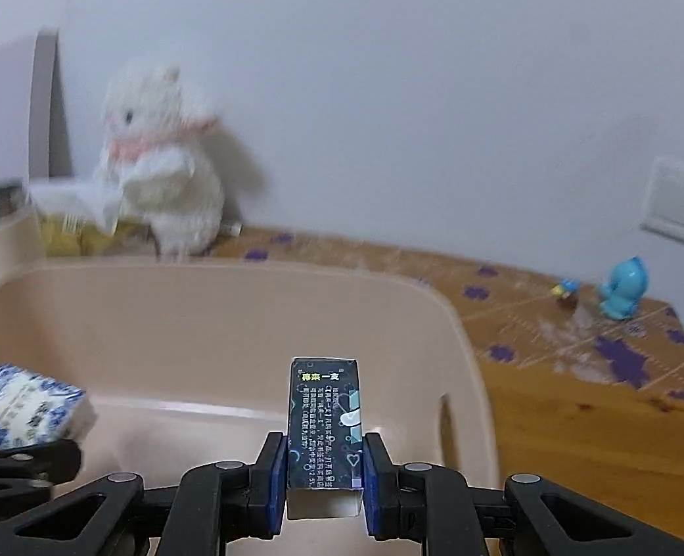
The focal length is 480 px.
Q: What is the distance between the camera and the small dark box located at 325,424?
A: 125 millimeters
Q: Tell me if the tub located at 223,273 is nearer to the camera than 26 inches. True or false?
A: True
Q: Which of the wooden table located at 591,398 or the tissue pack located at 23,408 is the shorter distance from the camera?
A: The tissue pack
